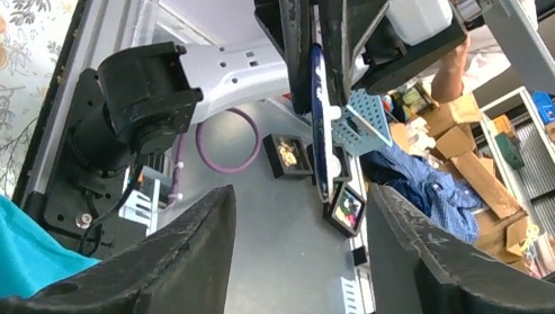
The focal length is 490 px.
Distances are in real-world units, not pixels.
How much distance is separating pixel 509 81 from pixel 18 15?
13.690 ft

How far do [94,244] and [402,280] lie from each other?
0.419 m

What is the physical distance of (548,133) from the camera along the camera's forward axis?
3.751m

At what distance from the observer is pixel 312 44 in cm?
13.0

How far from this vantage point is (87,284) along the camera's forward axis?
2.92 inches

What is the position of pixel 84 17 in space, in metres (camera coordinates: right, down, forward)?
(-0.236, -0.172, 0.603)

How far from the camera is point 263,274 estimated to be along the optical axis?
624mm

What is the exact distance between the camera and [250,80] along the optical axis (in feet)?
1.488

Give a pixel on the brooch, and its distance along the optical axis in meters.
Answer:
[318, 116], 0.128 meters

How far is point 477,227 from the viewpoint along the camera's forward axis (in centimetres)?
128.0

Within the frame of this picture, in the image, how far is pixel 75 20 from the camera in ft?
1.972

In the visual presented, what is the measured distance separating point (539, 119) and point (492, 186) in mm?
2894

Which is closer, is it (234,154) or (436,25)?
(436,25)

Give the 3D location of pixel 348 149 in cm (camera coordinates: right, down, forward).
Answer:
(14.0, -1.6, 94.3)

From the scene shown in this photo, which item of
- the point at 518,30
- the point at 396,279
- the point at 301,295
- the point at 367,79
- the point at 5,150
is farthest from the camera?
the point at 518,30

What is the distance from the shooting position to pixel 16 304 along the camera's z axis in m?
0.044

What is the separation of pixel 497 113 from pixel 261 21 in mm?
4476

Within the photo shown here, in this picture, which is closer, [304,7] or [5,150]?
[304,7]
